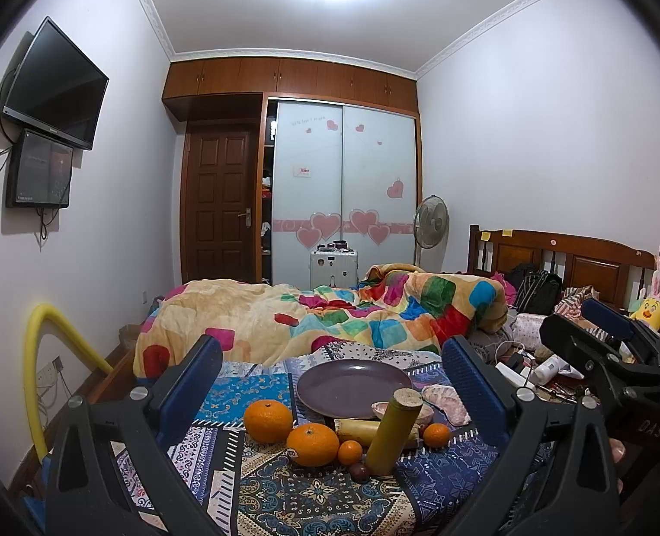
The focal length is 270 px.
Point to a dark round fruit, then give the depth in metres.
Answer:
(359, 471), 0.231 metres

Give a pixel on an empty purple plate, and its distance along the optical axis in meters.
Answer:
(354, 385), 0.440 meters

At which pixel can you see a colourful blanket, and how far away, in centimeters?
(332, 316), 93.8 centimeters

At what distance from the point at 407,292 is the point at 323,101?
78.02 inches

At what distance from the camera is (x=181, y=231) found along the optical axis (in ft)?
8.464

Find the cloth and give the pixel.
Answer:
(315, 502)

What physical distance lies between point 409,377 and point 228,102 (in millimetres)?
2674

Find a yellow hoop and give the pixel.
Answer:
(31, 371)

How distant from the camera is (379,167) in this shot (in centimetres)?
234.6

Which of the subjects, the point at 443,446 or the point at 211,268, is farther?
the point at 211,268

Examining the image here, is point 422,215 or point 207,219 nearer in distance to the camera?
point 422,215

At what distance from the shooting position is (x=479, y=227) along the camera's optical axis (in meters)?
1.717

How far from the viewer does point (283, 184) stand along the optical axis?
7.247 feet

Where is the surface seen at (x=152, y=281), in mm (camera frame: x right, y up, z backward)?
(-1616, -133, -2039)

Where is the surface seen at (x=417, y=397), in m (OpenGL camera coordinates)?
(0.092, -0.138, -0.246)

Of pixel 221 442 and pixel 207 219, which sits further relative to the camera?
pixel 207 219

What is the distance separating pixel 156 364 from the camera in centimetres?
61.7

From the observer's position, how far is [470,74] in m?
1.487

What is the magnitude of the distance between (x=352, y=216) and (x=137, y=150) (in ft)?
6.459

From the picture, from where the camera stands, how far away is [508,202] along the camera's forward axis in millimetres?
1414

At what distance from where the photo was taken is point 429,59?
1.879 metres

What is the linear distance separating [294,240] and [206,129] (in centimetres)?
172.3
